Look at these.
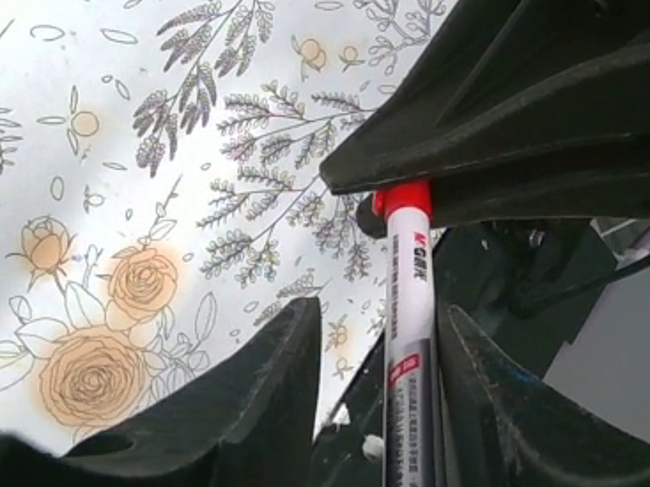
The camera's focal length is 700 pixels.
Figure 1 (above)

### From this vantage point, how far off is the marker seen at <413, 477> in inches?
4 inches

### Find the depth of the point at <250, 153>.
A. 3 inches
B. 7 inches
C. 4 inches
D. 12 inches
D

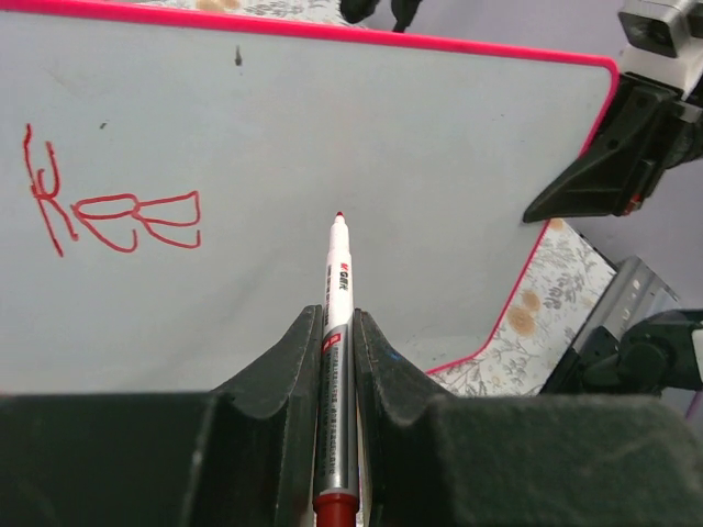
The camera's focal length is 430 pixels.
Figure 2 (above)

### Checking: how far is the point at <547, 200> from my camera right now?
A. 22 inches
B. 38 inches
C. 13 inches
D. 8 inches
C

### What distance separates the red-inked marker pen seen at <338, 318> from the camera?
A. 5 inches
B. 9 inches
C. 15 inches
A

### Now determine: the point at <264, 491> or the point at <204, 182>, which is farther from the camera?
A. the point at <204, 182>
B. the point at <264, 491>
A

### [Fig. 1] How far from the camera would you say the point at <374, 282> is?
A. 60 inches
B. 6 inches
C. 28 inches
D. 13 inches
D

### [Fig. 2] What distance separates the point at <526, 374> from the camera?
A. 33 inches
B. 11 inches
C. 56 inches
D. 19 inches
D

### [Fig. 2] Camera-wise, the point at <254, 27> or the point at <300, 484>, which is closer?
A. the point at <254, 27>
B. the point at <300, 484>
B

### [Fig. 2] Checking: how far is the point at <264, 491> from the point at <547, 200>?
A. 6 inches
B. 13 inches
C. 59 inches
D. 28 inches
B

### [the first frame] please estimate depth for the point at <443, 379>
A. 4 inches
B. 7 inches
A

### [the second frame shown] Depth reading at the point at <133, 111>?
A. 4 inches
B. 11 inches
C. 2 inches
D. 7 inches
D

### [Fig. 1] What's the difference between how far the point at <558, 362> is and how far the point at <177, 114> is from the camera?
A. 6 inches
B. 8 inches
A

